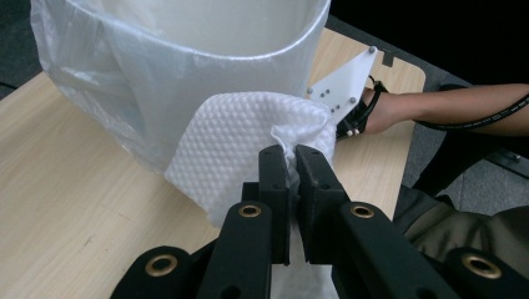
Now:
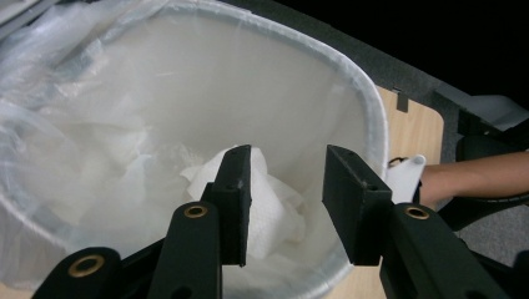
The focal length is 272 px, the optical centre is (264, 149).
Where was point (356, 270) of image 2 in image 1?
hidden
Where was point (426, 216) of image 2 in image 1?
on the gripper
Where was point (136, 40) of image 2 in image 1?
out of view
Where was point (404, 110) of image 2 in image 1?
[389, 65]
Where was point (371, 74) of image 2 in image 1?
hidden
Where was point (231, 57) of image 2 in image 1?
out of view
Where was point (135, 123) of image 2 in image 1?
[148, 21]
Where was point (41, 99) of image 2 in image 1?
out of view
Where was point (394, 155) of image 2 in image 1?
hidden
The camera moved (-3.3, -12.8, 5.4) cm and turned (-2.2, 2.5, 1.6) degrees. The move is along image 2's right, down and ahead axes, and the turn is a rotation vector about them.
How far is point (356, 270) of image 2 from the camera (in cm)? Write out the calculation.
Same point in image 1: hidden, so can't triangulate
Depth ≈ 36.0 cm
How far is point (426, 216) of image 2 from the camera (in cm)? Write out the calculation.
Same point in image 1: it moves with the camera, so can't triangulate
Depth ≈ 6.8 cm
